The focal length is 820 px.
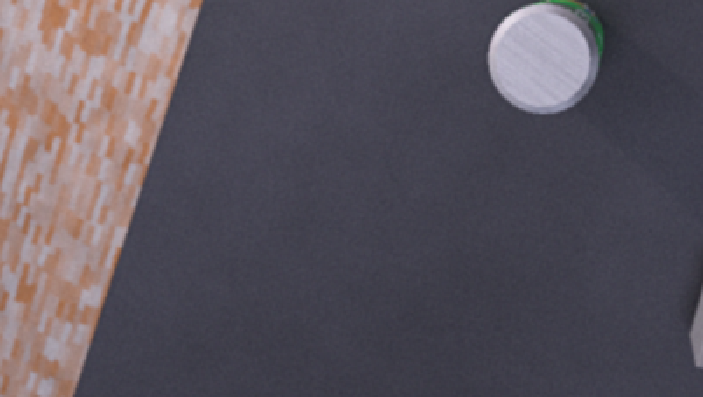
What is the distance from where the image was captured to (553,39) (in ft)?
1.236

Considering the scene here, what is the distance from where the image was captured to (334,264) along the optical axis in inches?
23.40

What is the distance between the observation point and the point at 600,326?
1.785ft

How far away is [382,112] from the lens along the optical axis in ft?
1.817

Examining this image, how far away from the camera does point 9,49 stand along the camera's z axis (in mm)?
1431

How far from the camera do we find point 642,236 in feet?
1.705

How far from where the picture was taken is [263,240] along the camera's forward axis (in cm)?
60.7

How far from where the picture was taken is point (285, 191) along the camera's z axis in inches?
23.29
